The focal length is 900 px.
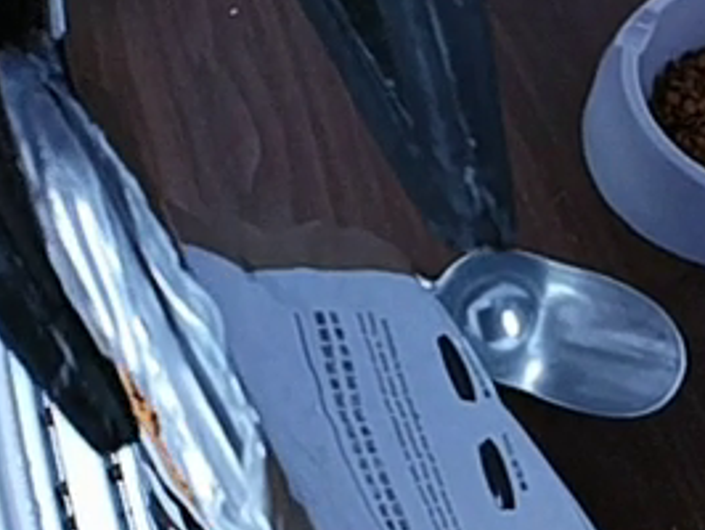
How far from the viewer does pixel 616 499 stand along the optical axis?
0.38m

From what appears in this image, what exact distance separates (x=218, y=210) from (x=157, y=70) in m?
0.10

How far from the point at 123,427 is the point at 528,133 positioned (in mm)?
377

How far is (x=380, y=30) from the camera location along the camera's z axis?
5.02 inches

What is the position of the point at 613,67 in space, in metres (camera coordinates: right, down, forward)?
(0.125, -0.096, 0.416)

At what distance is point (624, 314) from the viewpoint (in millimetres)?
351

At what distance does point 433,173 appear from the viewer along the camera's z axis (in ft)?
0.40

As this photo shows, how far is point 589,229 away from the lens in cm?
42.7

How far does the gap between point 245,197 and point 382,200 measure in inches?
2.80

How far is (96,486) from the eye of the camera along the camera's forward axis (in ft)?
1.36

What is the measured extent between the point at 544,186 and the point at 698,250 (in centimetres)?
8.3

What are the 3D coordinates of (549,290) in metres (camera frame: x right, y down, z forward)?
(0.083, 0.011, 0.371)

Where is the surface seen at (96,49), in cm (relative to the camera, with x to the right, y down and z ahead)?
(-15.4, -12.5, 51.0)

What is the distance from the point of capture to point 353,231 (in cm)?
44.3

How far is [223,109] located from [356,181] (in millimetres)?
88

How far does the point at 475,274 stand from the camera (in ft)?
1.29

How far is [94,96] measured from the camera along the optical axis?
1.635ft
